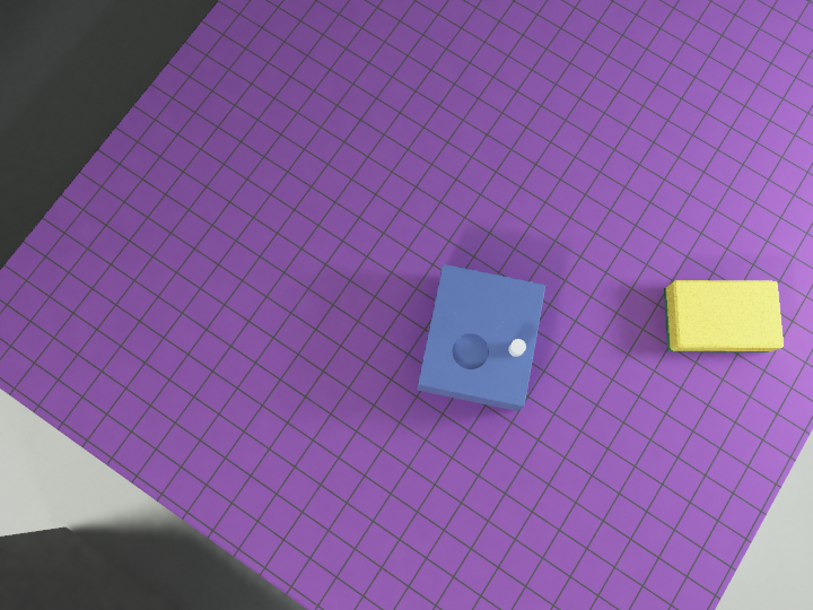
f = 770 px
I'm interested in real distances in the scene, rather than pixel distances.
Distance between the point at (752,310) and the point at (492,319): 22.8cm
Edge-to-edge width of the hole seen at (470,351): 3.0cm
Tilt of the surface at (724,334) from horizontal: 0 degrees
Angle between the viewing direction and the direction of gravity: 13 degrees
